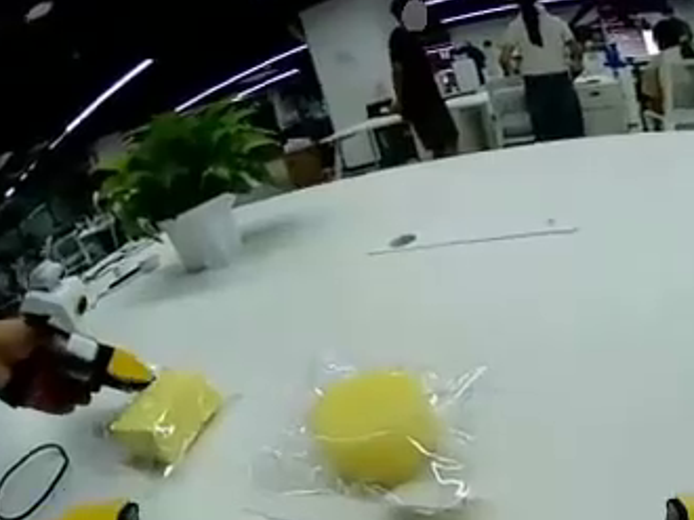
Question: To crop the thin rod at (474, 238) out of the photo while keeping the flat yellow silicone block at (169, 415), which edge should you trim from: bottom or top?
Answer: top

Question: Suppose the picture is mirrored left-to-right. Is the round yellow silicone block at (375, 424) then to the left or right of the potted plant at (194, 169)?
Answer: left

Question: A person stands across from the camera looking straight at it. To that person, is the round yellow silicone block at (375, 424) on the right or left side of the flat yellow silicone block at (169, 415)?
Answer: left

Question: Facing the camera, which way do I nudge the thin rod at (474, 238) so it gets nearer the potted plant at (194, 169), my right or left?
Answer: right

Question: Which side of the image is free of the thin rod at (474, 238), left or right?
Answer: left

